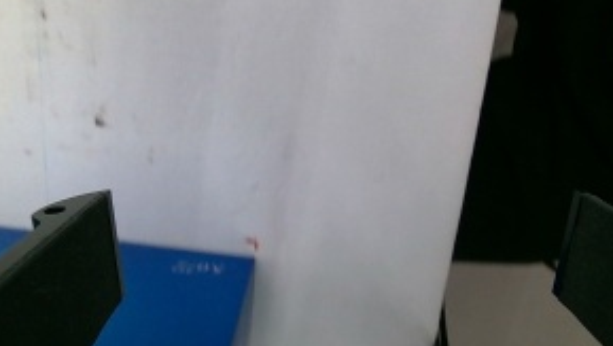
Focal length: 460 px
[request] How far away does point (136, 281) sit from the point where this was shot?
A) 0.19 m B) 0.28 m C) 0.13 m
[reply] B
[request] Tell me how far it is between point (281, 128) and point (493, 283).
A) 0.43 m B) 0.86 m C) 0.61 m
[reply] B
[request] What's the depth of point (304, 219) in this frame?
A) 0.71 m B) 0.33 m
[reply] B
